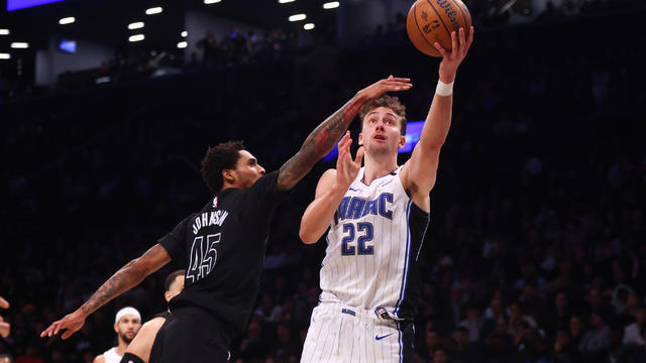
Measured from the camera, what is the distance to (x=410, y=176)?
4.08m

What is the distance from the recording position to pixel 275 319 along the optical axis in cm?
1182

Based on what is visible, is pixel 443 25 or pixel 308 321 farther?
pixel 308 321

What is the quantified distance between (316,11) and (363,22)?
6.12ft

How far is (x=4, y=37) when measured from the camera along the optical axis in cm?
2069

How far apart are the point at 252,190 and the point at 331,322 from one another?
2.69ft

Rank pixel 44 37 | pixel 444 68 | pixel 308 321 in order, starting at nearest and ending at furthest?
pixel 444 68, pixel 308 321, pixel 44 37

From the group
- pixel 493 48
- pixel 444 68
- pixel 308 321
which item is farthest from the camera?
pixel 493 48

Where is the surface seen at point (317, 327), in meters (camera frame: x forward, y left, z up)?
(4.01, 0.03, -0.78)

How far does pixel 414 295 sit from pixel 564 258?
7.38 m

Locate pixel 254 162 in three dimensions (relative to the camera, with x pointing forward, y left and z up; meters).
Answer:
(4.38, 0.40, 0.11)

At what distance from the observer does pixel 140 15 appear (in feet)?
79.4

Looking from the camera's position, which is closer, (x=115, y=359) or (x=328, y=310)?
(x=328, y=310)

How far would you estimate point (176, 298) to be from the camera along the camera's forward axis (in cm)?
401

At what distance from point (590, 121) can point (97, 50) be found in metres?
19.6

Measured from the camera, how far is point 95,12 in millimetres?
13570

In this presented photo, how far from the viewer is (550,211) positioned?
471 inches

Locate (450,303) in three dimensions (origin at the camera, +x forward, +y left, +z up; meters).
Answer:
(10.50, -1.79, -1.70)

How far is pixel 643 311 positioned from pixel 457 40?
5832 mm

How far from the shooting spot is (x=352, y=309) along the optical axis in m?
3.94

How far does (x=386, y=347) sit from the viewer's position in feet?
12.6

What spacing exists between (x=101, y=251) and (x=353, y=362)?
547 inches
